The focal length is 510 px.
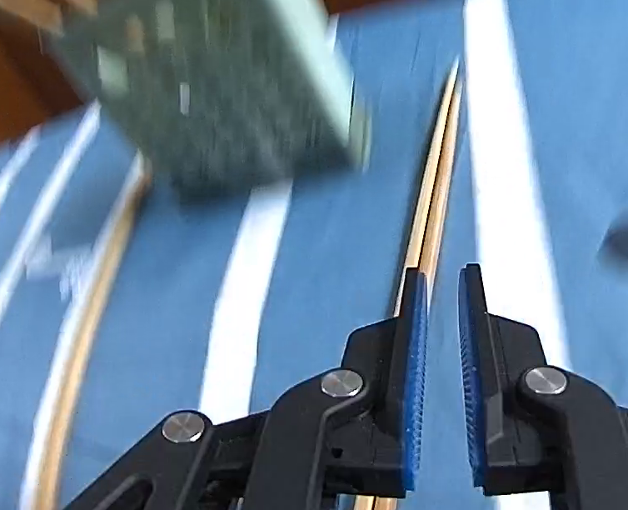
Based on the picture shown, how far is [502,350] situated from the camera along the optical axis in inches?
3.56

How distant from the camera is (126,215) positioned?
35.4cm

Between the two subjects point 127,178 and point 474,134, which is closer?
point 474,134

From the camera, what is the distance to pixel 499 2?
1.046ft

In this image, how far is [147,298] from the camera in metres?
0.297

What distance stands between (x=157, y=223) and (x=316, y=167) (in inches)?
4.90

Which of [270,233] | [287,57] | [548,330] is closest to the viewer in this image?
[548,330]

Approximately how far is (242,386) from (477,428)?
0.169 m

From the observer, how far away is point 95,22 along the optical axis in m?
0.211

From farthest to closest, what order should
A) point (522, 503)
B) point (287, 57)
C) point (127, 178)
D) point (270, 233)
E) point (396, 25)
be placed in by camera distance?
point (127, 178)
point (396, 25)
point (270, 233)
point (287, 57)
point (522, 503)

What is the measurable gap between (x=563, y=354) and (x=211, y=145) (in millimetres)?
204

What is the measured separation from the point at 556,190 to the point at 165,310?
0.215 m

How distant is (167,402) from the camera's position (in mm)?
245

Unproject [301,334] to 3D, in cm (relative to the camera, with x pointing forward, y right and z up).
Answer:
(23.4, -0.6, -3.6)

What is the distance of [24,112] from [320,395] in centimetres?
209.5

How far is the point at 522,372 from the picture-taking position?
82 mm

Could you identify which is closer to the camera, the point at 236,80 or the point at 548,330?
the point at 548,330

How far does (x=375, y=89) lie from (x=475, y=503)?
0.251 m

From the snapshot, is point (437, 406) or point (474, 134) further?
point (474, 134)

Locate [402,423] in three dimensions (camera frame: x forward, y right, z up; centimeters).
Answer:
(7.9, 1.3, -2.7)

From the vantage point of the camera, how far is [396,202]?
254 mm

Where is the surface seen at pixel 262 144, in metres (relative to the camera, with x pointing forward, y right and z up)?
(0.268, -0.028, 0.057)

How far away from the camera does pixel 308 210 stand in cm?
27.9
